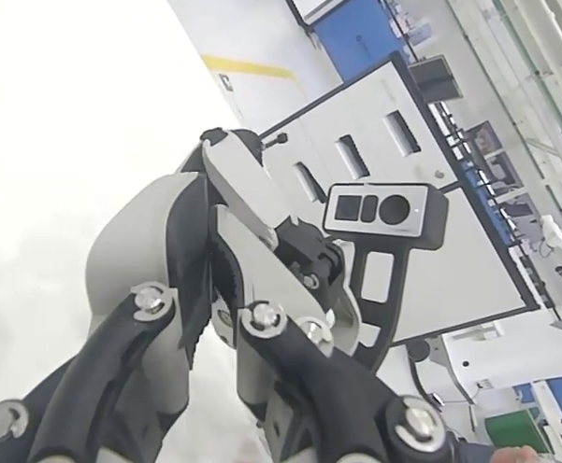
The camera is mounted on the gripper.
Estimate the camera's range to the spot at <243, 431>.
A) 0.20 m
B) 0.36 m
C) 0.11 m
B
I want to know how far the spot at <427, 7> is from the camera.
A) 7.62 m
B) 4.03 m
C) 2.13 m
B
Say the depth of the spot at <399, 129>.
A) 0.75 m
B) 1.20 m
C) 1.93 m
B
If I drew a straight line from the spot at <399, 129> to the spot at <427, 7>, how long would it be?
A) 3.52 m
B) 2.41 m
A
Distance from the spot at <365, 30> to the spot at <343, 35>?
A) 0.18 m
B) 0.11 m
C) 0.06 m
A
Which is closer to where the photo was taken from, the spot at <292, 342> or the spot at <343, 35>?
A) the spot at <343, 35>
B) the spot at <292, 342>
B
